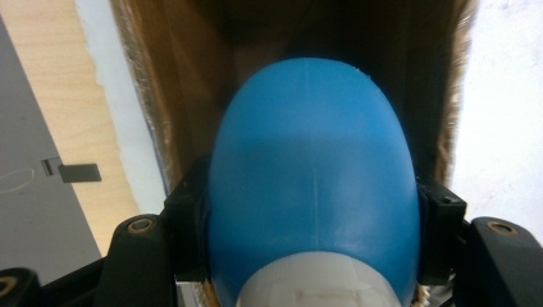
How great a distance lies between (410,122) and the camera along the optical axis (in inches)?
3.66

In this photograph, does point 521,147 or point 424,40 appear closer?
point 424,40

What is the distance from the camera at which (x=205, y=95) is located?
0.142m

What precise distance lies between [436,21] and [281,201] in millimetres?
76

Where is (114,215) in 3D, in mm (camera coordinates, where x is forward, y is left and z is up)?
(315, 178, -72)

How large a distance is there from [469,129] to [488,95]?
1.27 inches

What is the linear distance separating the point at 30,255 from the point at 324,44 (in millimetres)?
1401

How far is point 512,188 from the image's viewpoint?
0.267 m

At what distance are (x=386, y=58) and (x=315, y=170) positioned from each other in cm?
9.1

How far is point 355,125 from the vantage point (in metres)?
0.074

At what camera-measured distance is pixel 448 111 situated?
0.280 ft

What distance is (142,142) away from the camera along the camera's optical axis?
10.74 inches

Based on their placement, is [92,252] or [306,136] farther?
[92,252]

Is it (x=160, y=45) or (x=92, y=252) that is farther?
(x=92, y=252)

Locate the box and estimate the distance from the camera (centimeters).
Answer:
(186,96), 11.6 centimeters

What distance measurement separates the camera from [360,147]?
0.234 ft

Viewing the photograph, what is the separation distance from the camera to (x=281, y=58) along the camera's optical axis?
0.238m

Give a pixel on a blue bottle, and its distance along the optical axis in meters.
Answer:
[314,186], 0.067 meters

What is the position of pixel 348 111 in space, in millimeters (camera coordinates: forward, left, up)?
(75, -21, 11)
